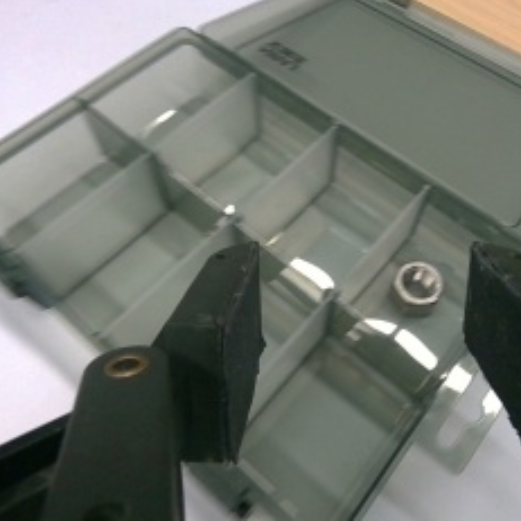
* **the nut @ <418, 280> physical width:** 2.1 centimetres.
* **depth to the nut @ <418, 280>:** 21.4 centimetres.
